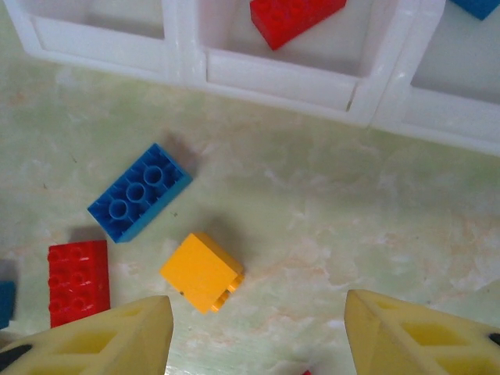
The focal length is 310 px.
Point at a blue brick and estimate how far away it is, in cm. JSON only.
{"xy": [155, 179], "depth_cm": 20.8}
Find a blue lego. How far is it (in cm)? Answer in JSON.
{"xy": [8, 287], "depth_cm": 21.8}
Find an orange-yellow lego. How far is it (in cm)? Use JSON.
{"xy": [200, 269], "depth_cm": 18.2}
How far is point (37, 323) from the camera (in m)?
0.22
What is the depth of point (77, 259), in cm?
20.2
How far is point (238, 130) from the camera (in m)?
0.22
